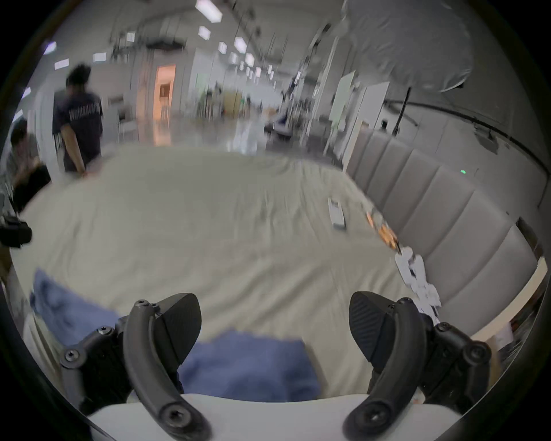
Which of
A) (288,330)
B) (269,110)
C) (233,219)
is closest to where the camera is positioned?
(288,330)

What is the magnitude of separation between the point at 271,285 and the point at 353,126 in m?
3.548

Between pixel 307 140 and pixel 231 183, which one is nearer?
pixel 231 183

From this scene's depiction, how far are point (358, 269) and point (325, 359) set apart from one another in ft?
0.827

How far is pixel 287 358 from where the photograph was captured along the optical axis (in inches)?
7.87

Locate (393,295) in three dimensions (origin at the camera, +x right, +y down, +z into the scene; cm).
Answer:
(31.8, 20.1, 33.3)

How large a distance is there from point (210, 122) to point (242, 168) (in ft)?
17.194

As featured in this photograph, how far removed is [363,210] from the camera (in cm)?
64.3

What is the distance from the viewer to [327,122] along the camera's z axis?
3.162m

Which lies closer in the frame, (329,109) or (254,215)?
(254,215)

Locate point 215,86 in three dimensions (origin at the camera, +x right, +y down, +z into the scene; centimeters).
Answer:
(-237.8, -528.6, 467.9)

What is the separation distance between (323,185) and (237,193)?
1.399 feet

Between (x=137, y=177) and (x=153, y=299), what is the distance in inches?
21.81

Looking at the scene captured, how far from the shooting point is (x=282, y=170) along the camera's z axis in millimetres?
797

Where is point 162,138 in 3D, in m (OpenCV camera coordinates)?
(-2.526, -1.820, 2.748)

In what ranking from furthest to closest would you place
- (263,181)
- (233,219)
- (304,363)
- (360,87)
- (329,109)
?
(329,109) > (360,87) > (263,181) > (233,219) > (304,363)

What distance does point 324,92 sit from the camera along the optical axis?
412.7 centimetres

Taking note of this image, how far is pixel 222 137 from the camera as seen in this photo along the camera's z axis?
10.255 feet

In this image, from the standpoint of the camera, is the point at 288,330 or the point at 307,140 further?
the point at 307,140

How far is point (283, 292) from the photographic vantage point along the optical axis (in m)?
0.306

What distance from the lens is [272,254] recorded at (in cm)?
37.8

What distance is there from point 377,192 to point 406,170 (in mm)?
195

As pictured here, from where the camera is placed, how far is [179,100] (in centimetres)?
463.6
